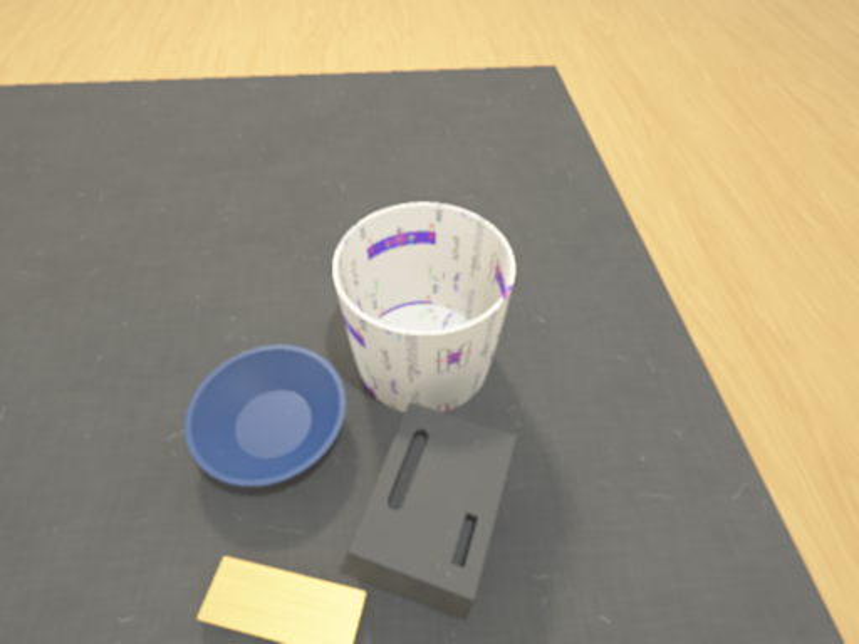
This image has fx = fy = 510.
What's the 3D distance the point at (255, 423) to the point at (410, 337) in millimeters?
115

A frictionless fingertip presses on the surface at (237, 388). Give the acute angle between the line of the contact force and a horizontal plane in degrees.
49

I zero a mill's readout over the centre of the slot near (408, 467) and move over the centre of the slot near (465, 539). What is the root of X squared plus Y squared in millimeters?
38

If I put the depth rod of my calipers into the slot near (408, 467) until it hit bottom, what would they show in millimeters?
7

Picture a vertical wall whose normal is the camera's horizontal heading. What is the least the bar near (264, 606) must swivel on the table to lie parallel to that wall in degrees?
12

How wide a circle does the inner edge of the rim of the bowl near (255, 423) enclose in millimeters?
77

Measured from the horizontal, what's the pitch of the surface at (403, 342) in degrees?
89

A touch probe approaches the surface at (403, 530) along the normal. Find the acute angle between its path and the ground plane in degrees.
90

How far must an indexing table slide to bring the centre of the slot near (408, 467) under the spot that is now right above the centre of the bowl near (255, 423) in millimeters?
88

